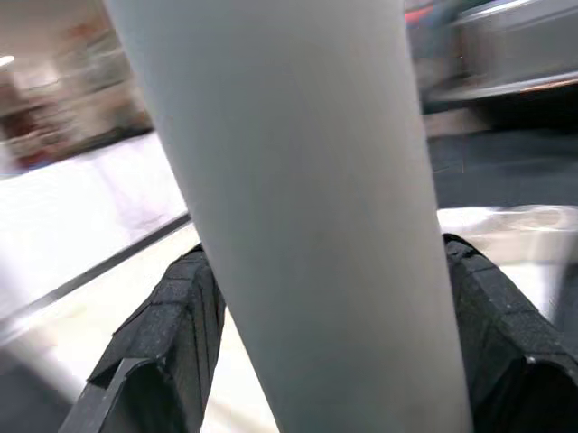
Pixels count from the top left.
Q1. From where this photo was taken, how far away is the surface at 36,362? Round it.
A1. 14 in

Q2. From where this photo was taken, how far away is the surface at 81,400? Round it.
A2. 2 in

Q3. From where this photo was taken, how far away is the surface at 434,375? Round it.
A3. 2 in

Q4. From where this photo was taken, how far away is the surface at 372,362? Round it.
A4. 2 in

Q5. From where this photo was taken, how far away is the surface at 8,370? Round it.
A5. 14 in

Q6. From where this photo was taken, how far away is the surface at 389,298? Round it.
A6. 2 in

